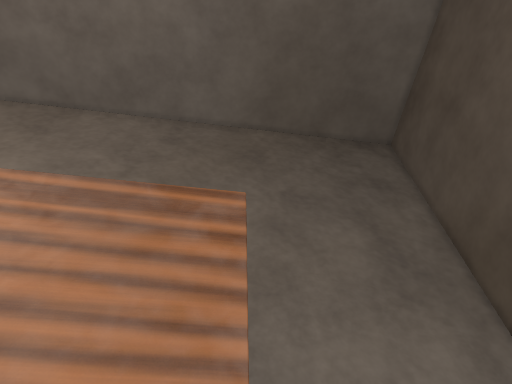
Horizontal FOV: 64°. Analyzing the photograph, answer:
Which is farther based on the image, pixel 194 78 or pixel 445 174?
pixel 194 78

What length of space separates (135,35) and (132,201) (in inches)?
78.13

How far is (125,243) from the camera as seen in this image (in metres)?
0.426

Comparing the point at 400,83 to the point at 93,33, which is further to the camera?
the point at 400,83

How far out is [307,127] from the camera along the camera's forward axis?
2542mm

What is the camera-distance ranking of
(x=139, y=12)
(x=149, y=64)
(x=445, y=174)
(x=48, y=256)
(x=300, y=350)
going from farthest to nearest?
(x=149, y=64) > (x=139, y=12) > (x=445, y=174) > (x=300, y=350) > (x=48, y=256)

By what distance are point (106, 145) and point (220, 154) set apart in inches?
23.41

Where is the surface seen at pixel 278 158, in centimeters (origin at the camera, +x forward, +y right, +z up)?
(227.6, 12.5, 18.6)

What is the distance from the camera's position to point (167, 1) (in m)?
2.114

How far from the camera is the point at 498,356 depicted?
4.485ft

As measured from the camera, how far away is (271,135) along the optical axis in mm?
2501

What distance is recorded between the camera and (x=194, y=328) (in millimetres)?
353

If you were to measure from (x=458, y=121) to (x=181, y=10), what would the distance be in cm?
148.8

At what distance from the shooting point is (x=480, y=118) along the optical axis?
5.716ft

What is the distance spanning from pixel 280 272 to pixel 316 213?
44.4 centimetres

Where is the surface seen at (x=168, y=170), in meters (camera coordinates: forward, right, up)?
(2.020, -0.432, 0.106)

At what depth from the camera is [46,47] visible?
2.227 meters

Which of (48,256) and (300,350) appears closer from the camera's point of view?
(48,256)

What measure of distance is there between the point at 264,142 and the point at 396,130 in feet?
2.780

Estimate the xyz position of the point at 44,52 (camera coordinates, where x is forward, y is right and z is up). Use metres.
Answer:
(2.242, -1.158, 0.764)

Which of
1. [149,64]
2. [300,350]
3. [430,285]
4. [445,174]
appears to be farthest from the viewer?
[149,64]

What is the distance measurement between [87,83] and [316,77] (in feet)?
4.317

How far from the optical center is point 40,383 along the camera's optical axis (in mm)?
296
